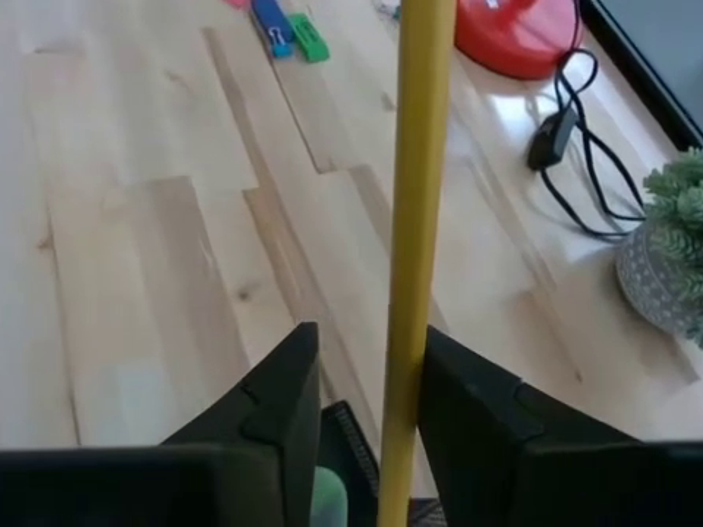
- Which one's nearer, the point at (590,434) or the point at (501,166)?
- the point at (590,434)
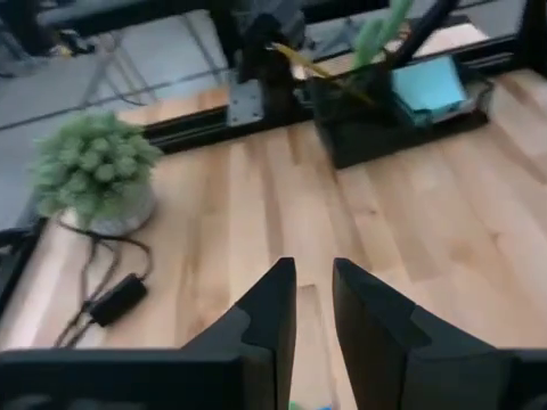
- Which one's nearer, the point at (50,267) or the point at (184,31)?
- the point at (50,267)
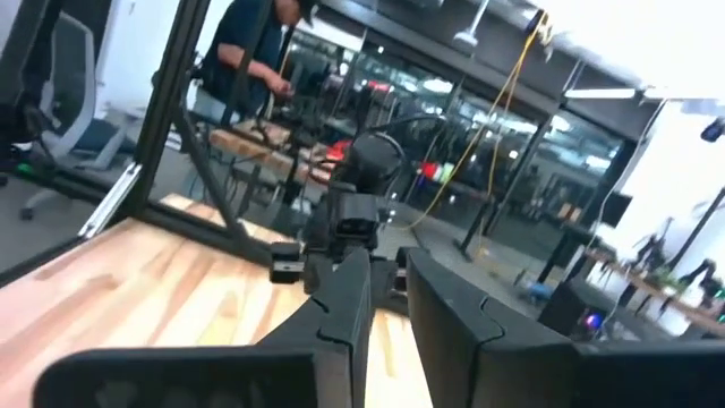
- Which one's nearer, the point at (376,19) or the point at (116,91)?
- the point at (116,91)
